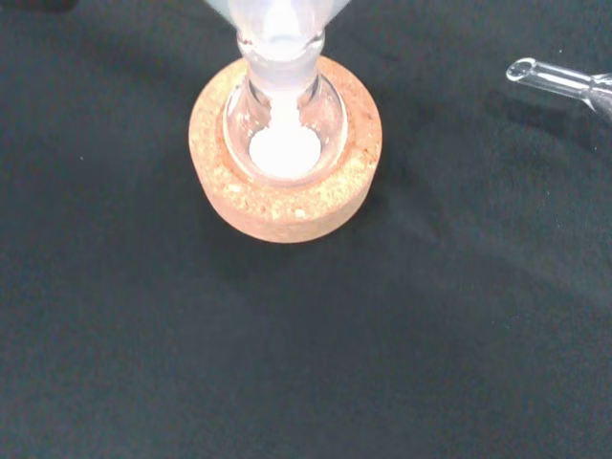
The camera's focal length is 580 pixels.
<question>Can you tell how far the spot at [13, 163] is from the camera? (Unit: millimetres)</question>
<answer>Approx. 258 mm</answer>
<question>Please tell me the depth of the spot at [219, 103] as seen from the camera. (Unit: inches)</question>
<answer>Approx. 9.3 in</answer>
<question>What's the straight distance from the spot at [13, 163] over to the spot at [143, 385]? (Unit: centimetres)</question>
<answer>Approx. 11.4 cm</answer>
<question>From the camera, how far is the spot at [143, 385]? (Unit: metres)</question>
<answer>Approx. 0.230 m</answer>
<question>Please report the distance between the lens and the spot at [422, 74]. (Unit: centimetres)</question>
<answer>Approx. 28.2 cm</answer>
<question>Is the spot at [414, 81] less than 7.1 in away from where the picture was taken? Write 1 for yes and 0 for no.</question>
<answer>0</answer>
